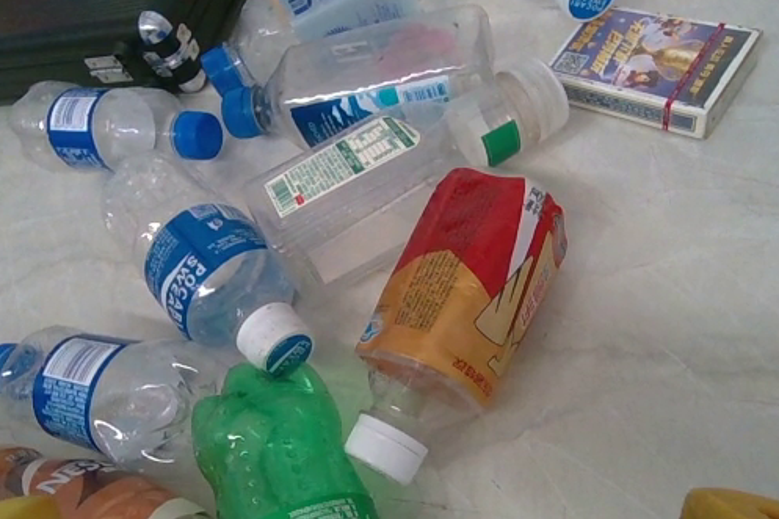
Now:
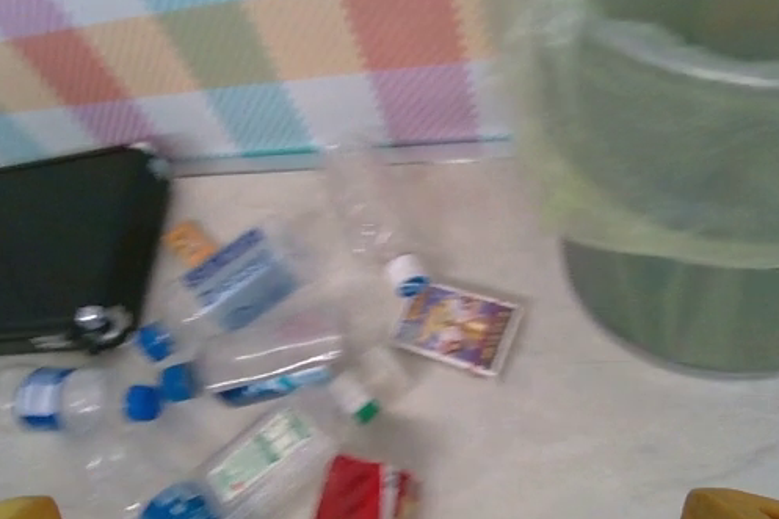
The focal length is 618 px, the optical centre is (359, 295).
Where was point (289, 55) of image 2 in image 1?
out of view
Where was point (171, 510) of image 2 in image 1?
[201, 223]
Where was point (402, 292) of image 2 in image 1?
[572, 6]
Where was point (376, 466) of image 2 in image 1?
[512, 181]
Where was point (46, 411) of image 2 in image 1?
[79, 126]
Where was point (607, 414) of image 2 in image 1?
out of view
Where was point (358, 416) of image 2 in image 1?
[485, 146]
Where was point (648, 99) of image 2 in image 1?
out of view
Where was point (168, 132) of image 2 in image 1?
out of view
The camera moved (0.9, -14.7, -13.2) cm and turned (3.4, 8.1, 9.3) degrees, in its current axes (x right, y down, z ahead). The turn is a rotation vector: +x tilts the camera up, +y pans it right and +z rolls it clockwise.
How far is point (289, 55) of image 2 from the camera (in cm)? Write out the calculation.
Match in image 1: out of view, so can't triangulate
Depth: about 54.9 cm
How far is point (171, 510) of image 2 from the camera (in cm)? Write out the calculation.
Match in image 1: (201, 223)
Lens distortion: small
Without the rotation = (201, 223) rotated by (-3.4, -8.1, -9.3) degrees = (98, 292)
Disparity in y = 292 - 510 = -218 px
Pixels from centre = 292 - 295 = -3 px
Depth = (focal length * move down - pixels from centre * move ahead) / disparity = (618 * (-14.7) - (-3) * (-13.2)) / (-218) = (-9084.6 - 39.6) / (-218) = -9124.2 / (-218) = 41.9 cm
